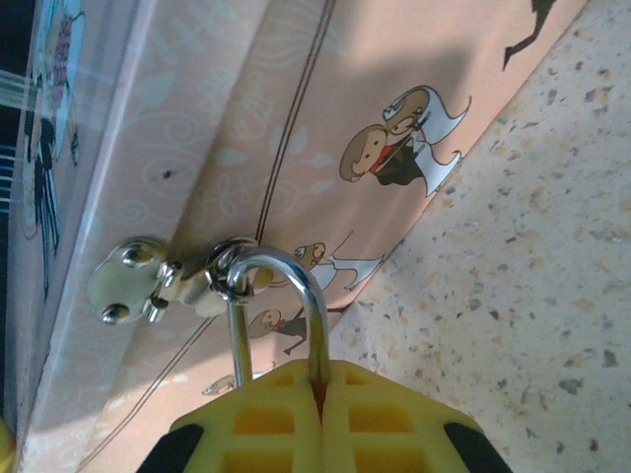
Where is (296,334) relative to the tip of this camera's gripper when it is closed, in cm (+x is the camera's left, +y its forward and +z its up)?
(0.8, 3.7, 0.3)

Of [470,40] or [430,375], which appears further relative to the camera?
[430,375]

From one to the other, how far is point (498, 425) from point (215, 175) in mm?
88

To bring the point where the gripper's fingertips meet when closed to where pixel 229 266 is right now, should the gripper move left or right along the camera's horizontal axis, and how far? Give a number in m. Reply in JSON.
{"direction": "left", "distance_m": 0.020}

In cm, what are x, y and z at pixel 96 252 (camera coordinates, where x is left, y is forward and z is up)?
(4.0, 7.0, -0.2)

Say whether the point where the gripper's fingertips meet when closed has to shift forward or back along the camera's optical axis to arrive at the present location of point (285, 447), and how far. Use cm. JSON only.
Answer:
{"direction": "back", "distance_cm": 3.4}

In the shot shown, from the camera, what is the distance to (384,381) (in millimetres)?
79

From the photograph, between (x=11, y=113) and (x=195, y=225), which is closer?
(x=195, y=225)

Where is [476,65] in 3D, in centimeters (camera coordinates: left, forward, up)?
(-3.6, 8.5, 3.9)

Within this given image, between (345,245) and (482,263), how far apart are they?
0.04 metres

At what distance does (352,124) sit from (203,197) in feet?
0.11

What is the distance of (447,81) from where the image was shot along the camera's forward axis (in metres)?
0.09

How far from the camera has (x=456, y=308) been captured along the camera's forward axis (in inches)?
4.08

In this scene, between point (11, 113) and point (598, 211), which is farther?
point (11, 113)

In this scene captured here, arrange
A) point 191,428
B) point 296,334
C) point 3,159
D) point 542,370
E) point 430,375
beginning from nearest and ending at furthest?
point 191,428
point 542,370
point 430,375
point 296,334
point 3,159

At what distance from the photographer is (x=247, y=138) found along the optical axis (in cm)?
7.2

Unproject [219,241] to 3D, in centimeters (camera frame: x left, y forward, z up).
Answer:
(2.2, 8.6, 0.0)

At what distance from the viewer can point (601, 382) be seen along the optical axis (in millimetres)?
79

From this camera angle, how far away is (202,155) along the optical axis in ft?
0.22

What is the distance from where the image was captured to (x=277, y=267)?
0.08 meters

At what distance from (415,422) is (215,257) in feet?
0.17

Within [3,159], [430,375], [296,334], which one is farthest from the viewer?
[3,159]

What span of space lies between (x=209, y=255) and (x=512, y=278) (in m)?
0.07

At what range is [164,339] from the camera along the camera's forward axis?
0.324 feet

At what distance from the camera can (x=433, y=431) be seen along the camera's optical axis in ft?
0.20

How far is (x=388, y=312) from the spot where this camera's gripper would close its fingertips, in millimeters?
37

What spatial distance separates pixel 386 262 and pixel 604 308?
2.27 inches
